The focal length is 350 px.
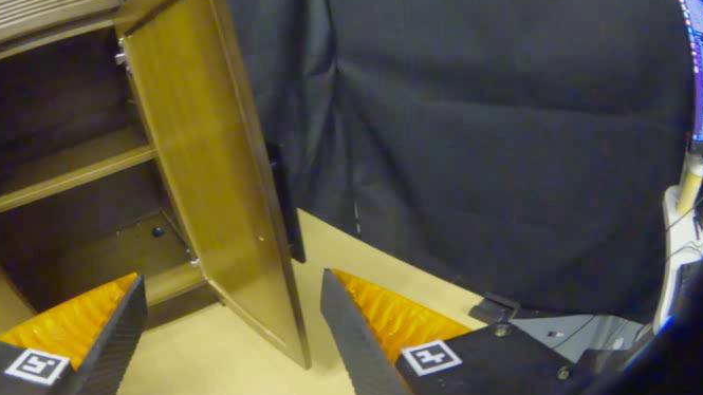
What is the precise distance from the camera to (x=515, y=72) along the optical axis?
2.579 ft

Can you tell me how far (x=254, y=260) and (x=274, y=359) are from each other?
0.296 metres

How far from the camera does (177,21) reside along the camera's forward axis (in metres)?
0.196

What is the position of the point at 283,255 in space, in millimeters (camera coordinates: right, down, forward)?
(-50, 52, 261)

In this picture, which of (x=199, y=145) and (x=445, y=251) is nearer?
(x=199, y=145)

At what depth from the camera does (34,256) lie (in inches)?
21.77

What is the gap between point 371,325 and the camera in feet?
0.376

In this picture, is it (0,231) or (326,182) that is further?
(326,182)

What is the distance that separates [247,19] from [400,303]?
0.991 m

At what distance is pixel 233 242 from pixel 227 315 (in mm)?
330

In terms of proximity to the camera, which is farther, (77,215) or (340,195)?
(340,195)

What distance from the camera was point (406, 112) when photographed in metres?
1.025

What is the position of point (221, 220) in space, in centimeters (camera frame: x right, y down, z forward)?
(-12.7, 2.8, 32.2)

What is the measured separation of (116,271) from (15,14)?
56.3 centimetres

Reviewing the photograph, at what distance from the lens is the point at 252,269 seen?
327 millimetres

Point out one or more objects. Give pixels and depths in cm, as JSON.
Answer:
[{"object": "bare shelf", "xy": [62, 168], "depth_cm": 38.3}]

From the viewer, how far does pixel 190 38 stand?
7.63 inches

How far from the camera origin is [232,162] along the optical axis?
0.795 ft
